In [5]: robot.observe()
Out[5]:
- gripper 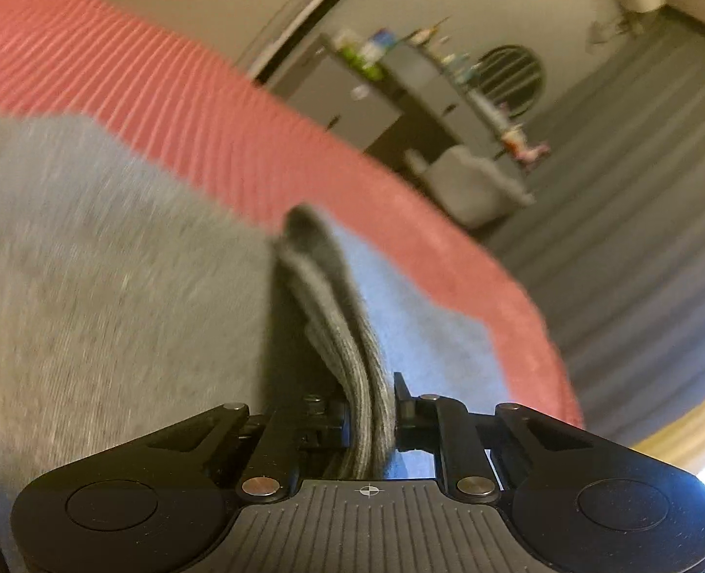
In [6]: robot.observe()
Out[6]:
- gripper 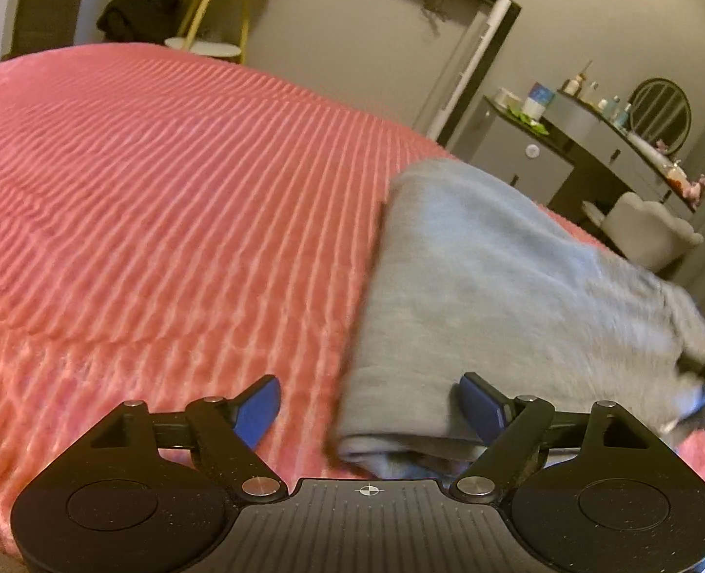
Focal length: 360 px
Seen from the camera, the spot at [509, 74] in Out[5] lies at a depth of 1.58 metres.
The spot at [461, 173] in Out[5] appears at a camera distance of 1.38 metres.
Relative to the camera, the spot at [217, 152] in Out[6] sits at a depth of 0.30 metres.
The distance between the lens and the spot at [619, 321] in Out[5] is 1.09 metres.
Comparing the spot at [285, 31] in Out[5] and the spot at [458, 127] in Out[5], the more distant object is the spot at [458, 127] in Out[5].
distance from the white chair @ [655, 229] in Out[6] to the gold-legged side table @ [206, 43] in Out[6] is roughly 2.20 metres
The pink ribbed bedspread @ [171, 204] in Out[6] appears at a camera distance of 0.23 metres.
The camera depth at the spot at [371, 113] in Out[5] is 1.33 metres.
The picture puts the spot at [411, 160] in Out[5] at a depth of 1.52 metres.
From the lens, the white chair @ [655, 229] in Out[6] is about 1.04 metres away.
